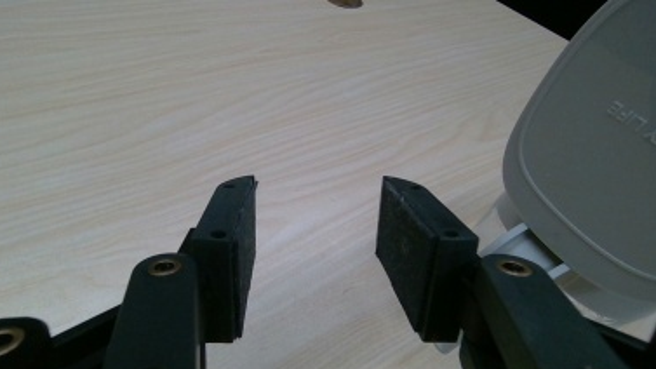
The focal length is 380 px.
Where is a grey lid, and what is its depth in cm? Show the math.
Pixel: (595, 157)
Edges: (582, 25), (582, 275)
Size in the image = 275 - 25 = 250 px
Real size ≈ 7.7 cm
Distance = focal length · real size / size in the image = 380 · 7.7 / 250 = 11.7 cm
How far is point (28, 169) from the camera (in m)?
0.236
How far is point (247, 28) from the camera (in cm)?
39.5
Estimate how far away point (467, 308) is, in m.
0.078
